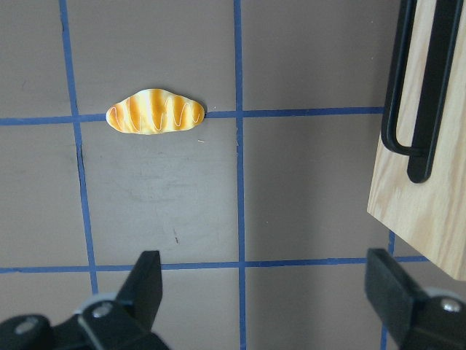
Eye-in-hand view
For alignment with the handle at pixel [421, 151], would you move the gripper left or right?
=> right
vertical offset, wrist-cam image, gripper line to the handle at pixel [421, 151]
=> 30 mm up
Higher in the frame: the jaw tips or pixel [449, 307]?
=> the jaw tips
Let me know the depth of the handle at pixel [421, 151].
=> roughly 290 mm
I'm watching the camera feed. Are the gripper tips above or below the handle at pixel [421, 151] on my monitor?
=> below
